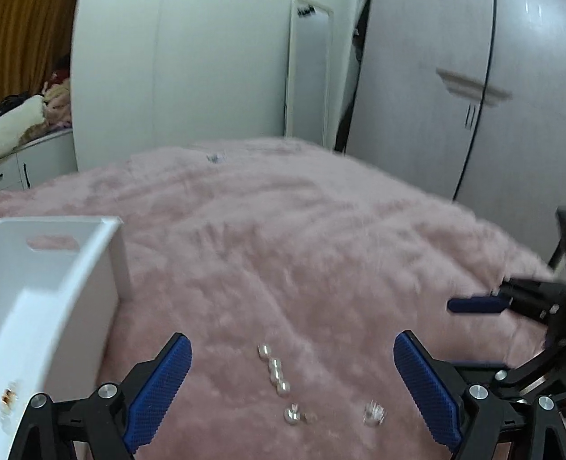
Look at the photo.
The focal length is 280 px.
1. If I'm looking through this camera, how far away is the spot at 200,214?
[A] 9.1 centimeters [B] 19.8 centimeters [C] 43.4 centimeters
C
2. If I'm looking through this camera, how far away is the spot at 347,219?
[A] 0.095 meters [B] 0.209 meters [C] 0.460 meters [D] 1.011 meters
C
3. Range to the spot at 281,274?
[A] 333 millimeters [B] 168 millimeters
A
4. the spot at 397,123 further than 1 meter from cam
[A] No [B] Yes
B
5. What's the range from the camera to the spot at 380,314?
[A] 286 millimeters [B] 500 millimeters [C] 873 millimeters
A
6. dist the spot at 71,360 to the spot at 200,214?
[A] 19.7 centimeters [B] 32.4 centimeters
B
